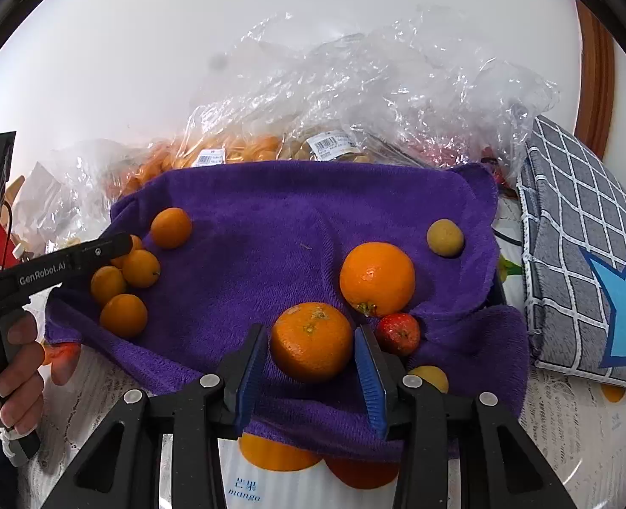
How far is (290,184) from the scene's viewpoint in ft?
0.81

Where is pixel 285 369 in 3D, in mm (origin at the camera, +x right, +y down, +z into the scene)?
(-12, 52, 110)

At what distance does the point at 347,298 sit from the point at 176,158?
0.34 m

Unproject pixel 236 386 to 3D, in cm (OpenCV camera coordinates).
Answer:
(-2.4, 4.1, 7.2)

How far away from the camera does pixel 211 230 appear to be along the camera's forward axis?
0.23m

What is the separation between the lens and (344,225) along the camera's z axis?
21.5 cm

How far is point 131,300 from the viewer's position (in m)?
0.15

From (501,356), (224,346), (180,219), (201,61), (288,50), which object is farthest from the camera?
(201,61)

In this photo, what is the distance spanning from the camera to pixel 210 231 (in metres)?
0.23

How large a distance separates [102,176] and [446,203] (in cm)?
43.7

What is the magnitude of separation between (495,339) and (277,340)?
0.361 feet

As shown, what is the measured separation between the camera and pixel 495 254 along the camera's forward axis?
133mm

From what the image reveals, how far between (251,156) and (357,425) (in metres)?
0.29

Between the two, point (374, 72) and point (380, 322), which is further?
point (374, 72)

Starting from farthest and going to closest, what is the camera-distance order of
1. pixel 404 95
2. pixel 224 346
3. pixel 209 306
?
pixel 404 95 > pixel 209 306 > pixel 224 346

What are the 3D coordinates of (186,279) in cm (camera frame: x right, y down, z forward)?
(-9.9, 1.9, 18.9)

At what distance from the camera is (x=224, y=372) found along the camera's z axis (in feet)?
0.26

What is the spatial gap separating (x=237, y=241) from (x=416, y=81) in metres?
0.26

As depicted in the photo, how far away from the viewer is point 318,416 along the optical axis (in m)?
0.08

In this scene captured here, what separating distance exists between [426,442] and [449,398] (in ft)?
0.09

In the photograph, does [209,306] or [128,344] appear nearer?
[128,344]

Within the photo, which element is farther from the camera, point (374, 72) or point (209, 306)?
point (374, 72)

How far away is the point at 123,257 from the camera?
17.5cm
